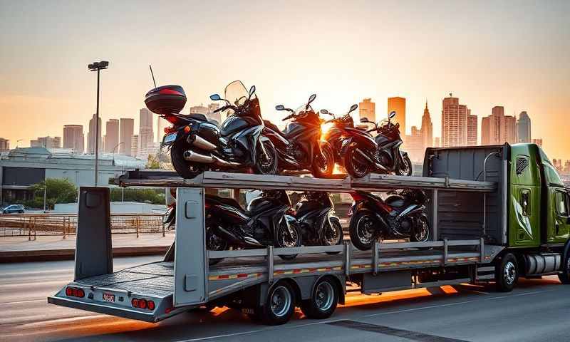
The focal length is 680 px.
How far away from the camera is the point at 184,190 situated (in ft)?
30.0

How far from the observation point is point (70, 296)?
33.0 feet

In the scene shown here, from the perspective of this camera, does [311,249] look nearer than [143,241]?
Yes

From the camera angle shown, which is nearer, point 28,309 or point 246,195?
point 28,309

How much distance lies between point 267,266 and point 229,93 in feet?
11.4

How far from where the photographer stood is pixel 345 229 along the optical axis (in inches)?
1085

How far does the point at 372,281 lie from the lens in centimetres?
1251

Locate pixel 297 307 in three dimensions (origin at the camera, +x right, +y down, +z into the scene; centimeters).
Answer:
(22, 243, 1216)

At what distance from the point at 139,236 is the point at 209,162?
73.3ft

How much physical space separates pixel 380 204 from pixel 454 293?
10.7ft

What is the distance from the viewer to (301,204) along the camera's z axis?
13.6m

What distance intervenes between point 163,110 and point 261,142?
2.08 m

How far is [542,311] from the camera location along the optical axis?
42.5ft

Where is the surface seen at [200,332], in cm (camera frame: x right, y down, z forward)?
(-125, 239, 1014)

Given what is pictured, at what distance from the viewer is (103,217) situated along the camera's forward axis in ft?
36.8

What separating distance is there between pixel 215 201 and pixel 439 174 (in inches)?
310

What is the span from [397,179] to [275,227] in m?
2.86

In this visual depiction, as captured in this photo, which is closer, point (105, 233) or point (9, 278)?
point (105, 233)

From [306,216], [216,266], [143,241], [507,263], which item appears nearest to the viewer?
[216,266]

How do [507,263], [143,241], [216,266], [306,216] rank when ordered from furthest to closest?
[143,241] → [507,263] → [306,216] → [216,266]

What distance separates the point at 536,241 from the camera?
16625 mm

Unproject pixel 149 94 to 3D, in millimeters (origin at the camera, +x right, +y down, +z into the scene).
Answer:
(-2149, -1213, 10836)

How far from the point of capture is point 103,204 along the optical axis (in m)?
11.2
